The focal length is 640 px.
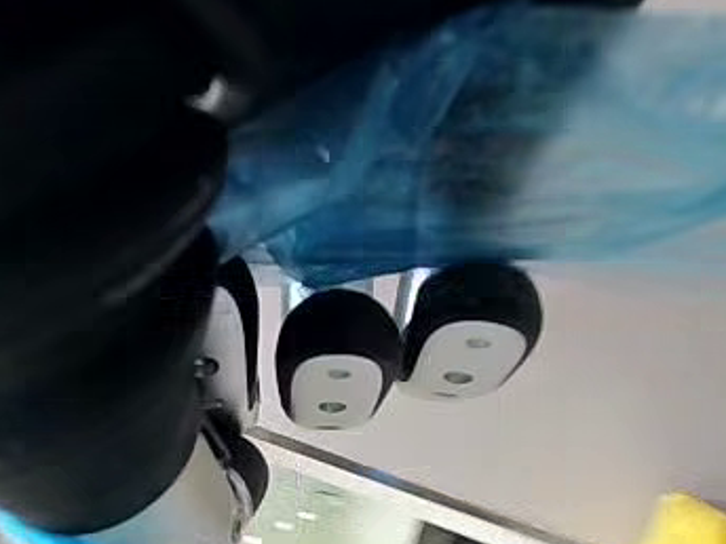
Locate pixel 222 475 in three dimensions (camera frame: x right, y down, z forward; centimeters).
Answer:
(-2.5, 3.6, 10.8)

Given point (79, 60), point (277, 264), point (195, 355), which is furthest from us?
point (277, 264)

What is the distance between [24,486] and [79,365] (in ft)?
0.061

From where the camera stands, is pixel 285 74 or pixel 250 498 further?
pixel 250 498

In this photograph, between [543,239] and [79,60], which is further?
[543,239]

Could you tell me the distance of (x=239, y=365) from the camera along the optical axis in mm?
110

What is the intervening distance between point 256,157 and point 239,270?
2.7 cm

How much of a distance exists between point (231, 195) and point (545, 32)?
4.1 cm

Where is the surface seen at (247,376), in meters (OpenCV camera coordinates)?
(-0.021, 0.019, 0.113)

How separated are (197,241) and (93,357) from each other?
0.060 feet

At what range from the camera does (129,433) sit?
0.228 feet

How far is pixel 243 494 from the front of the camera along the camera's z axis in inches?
4.64

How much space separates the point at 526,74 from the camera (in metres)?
0.077

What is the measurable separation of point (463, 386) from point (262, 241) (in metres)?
0.052

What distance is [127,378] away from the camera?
0.215 feet

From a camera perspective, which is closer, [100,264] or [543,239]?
[100,264]

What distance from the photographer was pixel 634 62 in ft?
0.266

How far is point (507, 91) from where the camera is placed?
0.078m

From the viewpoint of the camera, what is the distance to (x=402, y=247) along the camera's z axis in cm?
10.7

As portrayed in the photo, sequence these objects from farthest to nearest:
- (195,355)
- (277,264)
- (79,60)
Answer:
(277,264)
(195,355)
(79,60)

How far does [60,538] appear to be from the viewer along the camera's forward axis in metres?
0.082

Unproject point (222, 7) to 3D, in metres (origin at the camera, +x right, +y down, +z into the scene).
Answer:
(-0.011, -0.020, 0.053)
